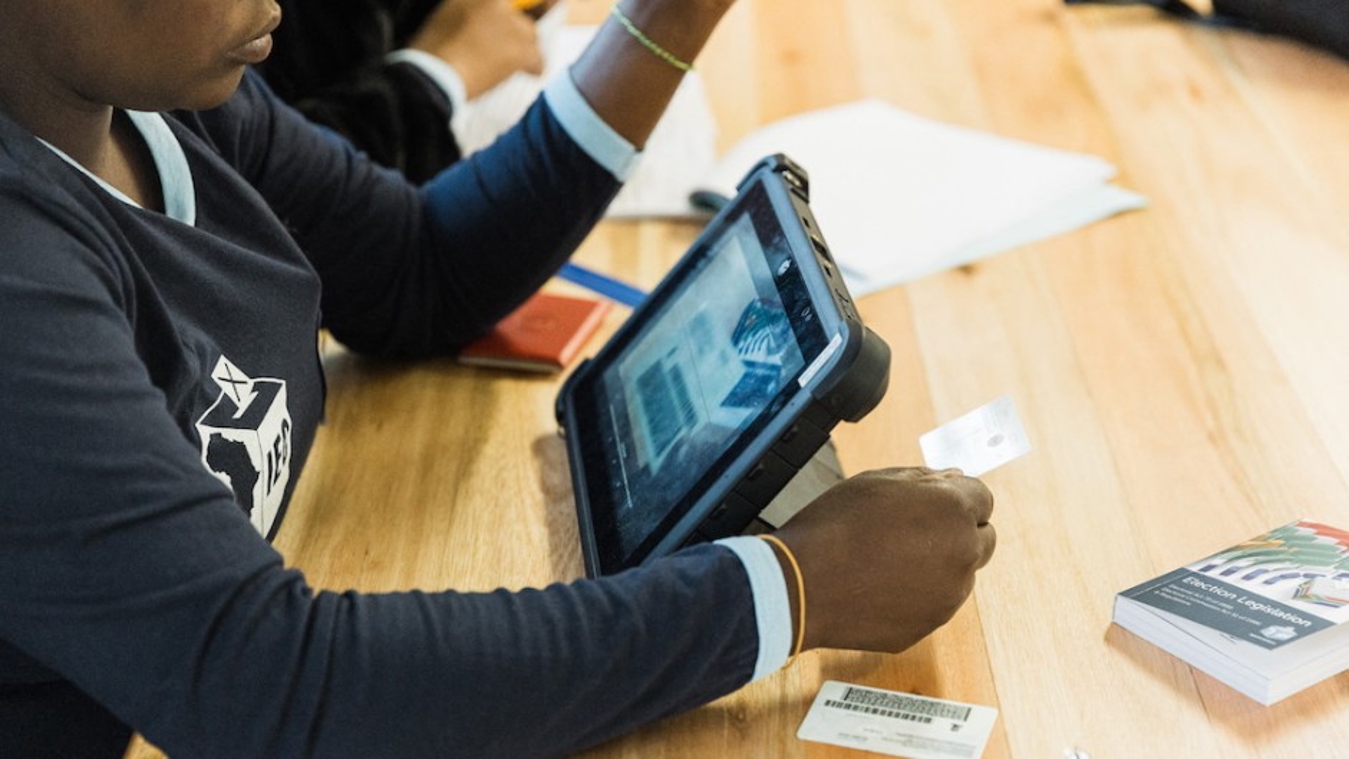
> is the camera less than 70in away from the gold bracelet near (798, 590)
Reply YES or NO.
YES
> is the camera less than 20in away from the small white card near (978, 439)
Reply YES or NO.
NO
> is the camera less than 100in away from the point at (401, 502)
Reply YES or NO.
YES
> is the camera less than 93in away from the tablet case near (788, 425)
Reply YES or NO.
YES
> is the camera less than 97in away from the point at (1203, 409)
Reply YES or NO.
YES
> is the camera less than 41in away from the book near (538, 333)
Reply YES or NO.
NO
